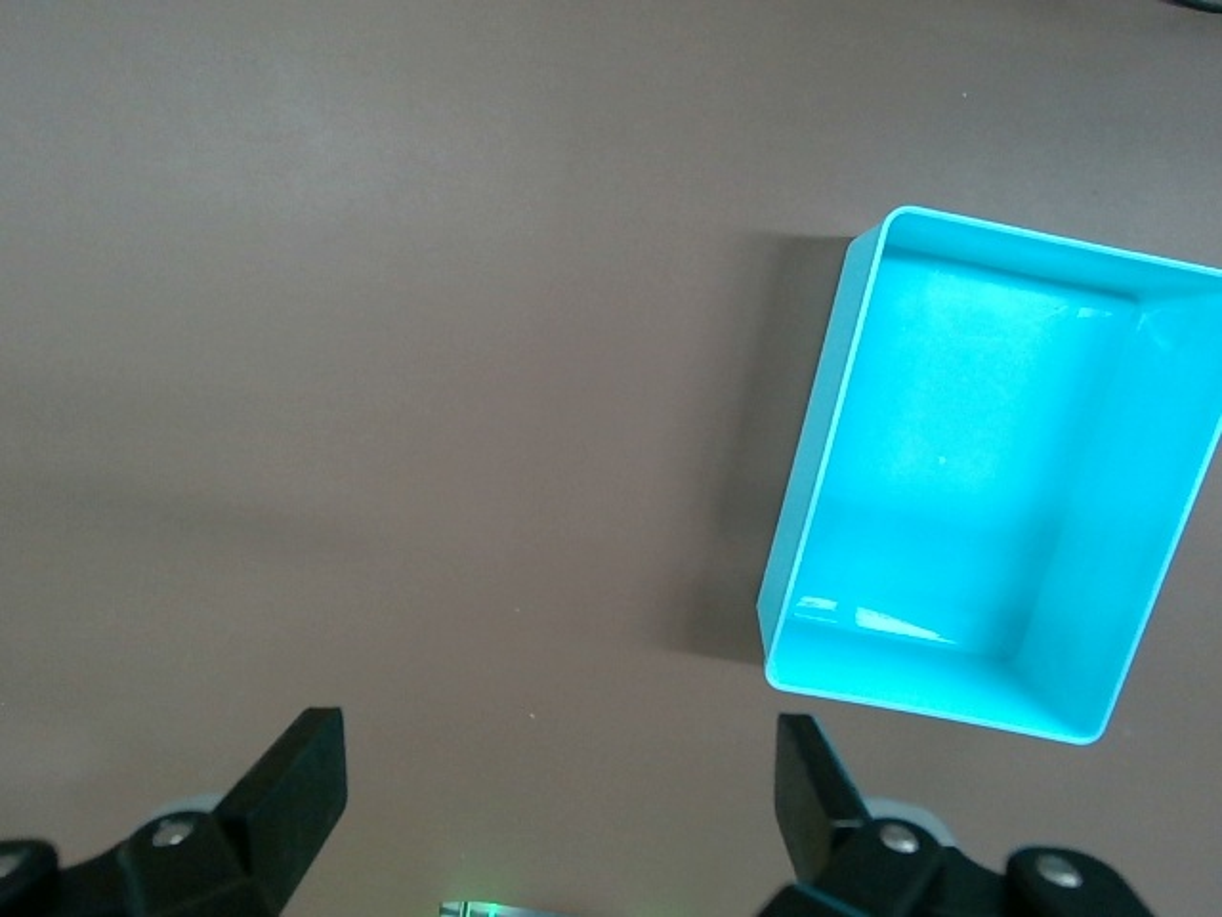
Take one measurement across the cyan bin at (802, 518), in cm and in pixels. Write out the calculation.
Actual size ≈ 31.9 cm
Edges: (947, 719), (1048, 235)
Size in pixels = sqrt((1048 - 947)^2 + (719 - 235)^2) = 494 px
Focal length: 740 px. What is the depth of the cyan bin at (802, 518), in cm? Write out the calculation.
Depth = focal length * actual size / size in pixels = 740 * 31.9 / 494 = 47.8 cm
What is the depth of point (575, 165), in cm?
52.7
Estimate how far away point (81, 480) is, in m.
0.587
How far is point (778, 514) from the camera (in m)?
0.583
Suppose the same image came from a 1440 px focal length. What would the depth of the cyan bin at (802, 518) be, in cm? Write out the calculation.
Depth = focal length * actual size / size in pixels = 1440 * 31.9 / 494 = 93.0 cm
